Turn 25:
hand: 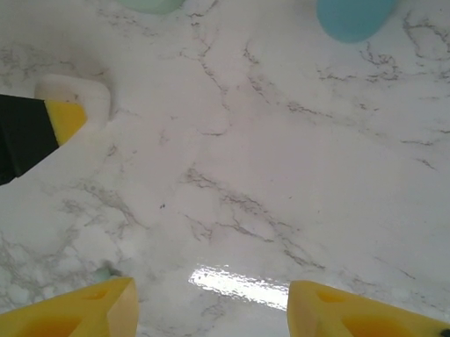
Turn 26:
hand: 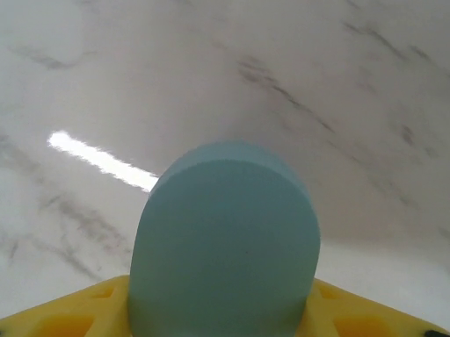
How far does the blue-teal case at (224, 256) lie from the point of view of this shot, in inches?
3.1 inches.

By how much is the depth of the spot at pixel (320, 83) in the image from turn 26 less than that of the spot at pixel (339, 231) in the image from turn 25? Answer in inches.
5.7 inches.

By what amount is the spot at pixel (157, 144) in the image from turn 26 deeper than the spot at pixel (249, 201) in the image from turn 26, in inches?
1.2 inches.

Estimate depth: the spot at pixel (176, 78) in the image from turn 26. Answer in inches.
3.9 inches.

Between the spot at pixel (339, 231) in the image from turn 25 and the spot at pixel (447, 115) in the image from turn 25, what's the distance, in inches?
3.7 inches.

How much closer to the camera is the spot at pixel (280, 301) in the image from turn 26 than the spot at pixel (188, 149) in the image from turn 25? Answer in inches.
7.8 inches.

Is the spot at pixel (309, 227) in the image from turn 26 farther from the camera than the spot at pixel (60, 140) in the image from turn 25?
No.

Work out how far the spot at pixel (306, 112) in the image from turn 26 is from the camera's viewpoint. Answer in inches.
3.8 inches.

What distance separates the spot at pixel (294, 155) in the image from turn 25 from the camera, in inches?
9.6 inches.

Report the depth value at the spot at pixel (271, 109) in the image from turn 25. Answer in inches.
9.7 inches.

